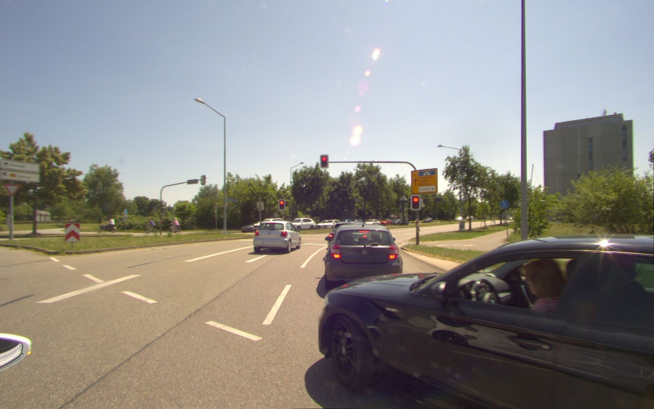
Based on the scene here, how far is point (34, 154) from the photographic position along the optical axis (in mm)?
33291

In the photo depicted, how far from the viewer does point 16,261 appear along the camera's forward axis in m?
11.2

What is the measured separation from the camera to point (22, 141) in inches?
1376

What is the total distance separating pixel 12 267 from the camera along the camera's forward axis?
10.0 metres

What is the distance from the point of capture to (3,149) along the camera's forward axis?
34302 millimetres

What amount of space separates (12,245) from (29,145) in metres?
26.4

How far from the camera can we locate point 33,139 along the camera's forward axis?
3612 centimetres

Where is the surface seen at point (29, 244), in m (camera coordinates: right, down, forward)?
(-13.90, 1.50, 15.61)

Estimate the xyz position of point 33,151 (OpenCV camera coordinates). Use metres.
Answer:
(-31.20, -6.09, 35.49)

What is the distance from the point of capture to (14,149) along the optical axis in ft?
111

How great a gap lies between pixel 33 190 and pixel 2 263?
33.9 m

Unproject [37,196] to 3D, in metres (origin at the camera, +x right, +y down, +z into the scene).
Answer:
(-31.29, -1.50, 36.09)

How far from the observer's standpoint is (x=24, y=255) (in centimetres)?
1296

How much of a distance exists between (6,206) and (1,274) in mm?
47320

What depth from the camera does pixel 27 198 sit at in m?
36.5
